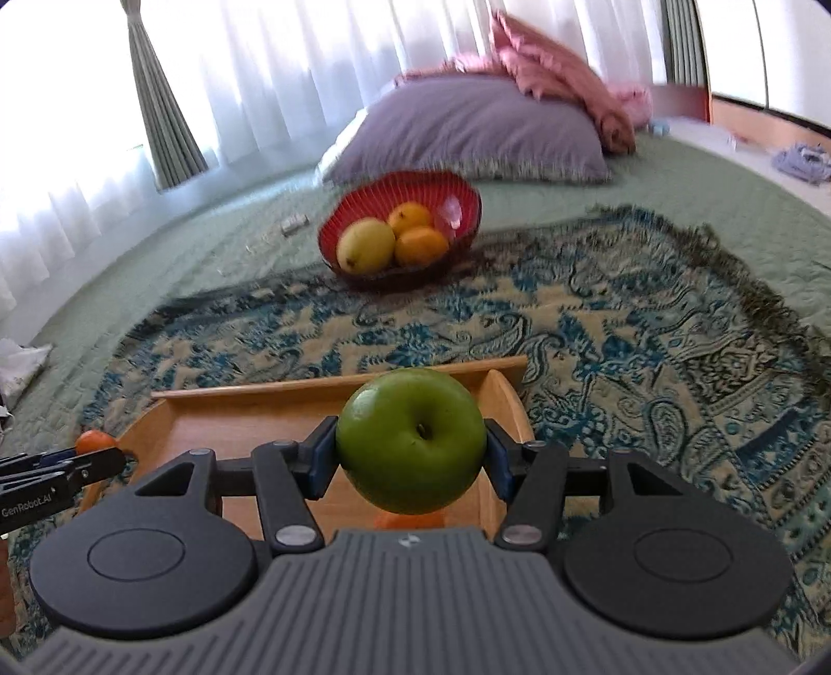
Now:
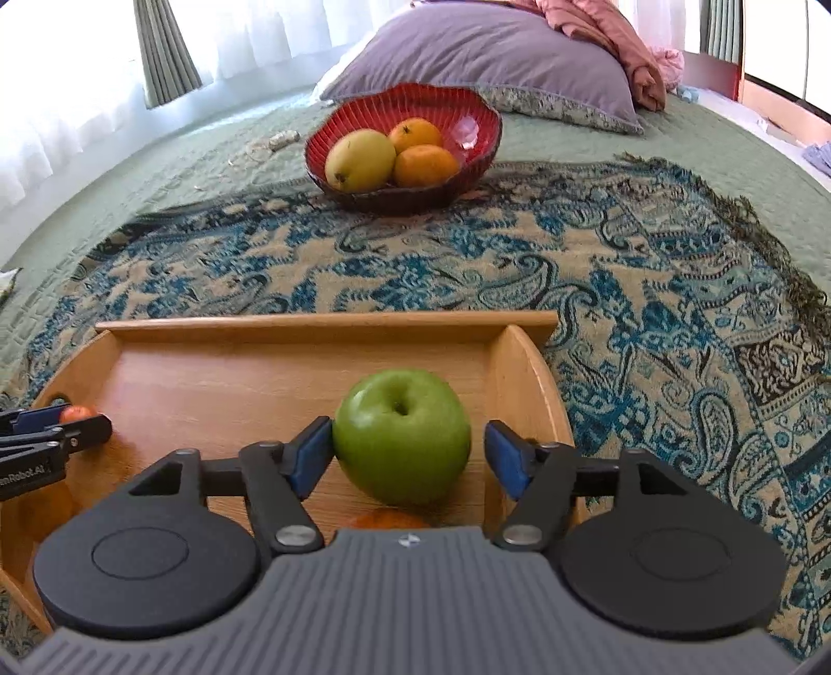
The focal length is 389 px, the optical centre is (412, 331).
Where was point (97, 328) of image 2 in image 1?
[153, 398]
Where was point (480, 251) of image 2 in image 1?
[469, 314]
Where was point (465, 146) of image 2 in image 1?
[452, 224]
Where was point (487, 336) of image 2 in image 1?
[475, 381]
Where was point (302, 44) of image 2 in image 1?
[298, 127]
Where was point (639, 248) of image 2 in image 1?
[602, 293]
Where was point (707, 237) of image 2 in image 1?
[665, 271]
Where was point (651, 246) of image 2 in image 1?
[613, 289]
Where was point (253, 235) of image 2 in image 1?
[282, 316]
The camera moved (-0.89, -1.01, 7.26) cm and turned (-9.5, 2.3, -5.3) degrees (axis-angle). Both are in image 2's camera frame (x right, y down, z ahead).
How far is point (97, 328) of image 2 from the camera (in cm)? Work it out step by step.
Match in image 1: (153, 398)
Lens distortion: too large to triangulate
Depth ~ 26.6 cm
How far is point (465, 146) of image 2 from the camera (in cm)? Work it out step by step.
Match in image 1: (452, 224)
Lens distortion: too large to triangulate
Depth ~ 37.6 cm
